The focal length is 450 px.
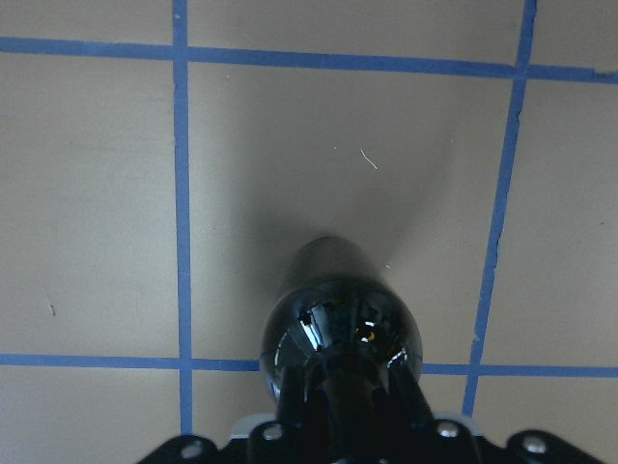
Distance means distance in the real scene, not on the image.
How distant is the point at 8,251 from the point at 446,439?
35.2cm

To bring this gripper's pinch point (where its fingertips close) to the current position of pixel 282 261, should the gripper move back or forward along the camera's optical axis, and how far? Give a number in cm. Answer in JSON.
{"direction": "forward", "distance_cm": 18.7}

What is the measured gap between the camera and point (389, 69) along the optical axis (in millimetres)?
316

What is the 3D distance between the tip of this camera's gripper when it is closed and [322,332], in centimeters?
2.7

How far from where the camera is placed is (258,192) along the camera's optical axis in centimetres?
33.4

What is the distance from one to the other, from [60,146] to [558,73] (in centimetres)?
36.3

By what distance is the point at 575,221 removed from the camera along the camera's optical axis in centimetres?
34.9

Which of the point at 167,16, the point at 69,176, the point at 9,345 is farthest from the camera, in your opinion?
the point at 9,345

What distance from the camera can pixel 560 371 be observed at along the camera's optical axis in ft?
1.251

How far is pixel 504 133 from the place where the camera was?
33.0cm

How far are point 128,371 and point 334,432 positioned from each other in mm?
301

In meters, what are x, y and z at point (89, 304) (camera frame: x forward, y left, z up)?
(0.351, 0.176, -0.057)

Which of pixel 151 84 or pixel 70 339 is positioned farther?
pixel 70 339

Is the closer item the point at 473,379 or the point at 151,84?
the point at 151,84

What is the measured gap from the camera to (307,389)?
14.8 cm

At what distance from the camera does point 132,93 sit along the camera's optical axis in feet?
1.029

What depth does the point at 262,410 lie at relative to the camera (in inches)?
14.97

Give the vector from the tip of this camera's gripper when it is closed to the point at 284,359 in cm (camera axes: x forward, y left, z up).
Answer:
(2.4, 2.4, 0.6)

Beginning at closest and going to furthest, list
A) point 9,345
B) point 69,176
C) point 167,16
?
point 167,16, point 69,176, point 9,345

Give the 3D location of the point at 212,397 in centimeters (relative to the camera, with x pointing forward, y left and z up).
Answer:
(37.5, 8.4, -14.0)

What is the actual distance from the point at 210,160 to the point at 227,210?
0.038 m

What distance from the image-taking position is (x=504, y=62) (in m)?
0.317

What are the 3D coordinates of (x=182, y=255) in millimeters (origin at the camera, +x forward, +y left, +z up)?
(344, 100, -19)

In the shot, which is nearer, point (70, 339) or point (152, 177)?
point (152, 177)

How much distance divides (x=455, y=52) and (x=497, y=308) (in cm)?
20.2

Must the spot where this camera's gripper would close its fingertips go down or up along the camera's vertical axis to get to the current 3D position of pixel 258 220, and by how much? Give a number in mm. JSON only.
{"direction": "up", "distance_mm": 66}

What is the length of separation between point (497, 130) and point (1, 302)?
402 millimetres
